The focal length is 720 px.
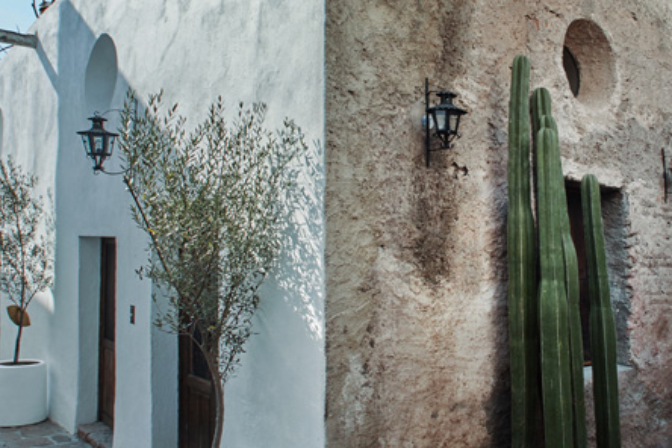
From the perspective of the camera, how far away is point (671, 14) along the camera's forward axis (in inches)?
246

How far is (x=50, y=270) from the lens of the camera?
7972 mm

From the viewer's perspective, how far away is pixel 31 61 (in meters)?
9.12

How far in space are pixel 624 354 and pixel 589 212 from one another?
156 centimetres

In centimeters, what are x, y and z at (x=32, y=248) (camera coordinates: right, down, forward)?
(-296, 19, 814)

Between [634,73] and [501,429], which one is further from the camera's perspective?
[634,73]

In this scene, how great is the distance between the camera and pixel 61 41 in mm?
7929

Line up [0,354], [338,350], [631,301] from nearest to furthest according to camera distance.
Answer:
[338,350], [631,301], [0,354]

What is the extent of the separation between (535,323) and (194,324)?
1.92m

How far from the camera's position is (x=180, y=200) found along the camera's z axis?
4083 millimetres

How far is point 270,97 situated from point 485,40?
144cm

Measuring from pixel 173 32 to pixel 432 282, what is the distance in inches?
104

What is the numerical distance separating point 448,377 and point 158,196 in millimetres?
1924

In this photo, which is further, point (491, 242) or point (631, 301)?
point (631, 301)

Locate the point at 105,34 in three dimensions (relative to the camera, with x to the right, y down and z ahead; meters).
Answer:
(-1.97, -1.69, 6.69)

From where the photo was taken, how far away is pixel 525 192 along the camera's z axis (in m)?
4.26

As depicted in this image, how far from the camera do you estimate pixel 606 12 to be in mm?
5532

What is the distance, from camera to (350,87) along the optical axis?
12.4 feet

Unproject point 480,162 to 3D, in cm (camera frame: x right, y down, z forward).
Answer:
(90, -38, 443)

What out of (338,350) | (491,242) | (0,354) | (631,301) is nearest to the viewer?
(338,350)

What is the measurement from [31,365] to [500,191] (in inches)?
208

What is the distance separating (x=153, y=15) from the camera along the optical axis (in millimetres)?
5632
